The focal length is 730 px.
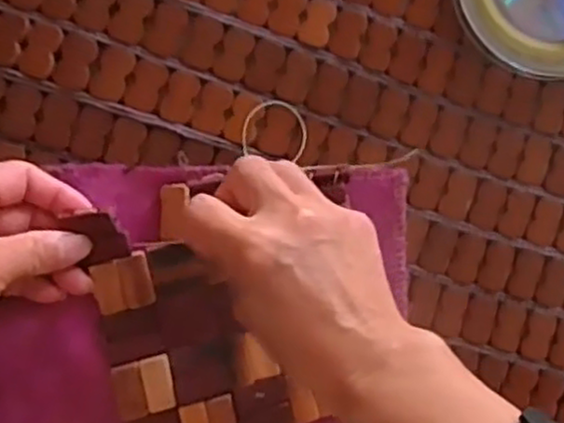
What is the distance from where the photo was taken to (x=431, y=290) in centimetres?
41.9

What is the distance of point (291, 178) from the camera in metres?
0.358

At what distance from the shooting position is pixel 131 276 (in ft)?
1.302

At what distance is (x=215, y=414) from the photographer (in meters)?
0.401

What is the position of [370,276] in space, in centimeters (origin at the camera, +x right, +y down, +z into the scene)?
(4.3, 3.0, 34.0)

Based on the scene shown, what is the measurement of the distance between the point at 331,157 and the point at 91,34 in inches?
5.56

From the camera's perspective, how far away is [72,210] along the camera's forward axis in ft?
1.264

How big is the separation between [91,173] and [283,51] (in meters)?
0.122

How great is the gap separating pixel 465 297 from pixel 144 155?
0.645ft

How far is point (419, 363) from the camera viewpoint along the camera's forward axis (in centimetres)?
31.2

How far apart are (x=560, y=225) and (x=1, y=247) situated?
0.296 metres

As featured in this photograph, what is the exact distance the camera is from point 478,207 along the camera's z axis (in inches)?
16.41

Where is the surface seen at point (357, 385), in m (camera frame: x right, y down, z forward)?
(0.033, 0.073, 0.310)

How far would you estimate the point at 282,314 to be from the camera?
1.045 feet

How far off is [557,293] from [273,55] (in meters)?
0.215

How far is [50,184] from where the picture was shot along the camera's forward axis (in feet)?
1.263

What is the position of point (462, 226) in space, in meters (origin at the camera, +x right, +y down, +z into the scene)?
(0.106, 0.009, 0.417)

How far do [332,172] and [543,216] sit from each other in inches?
5.12
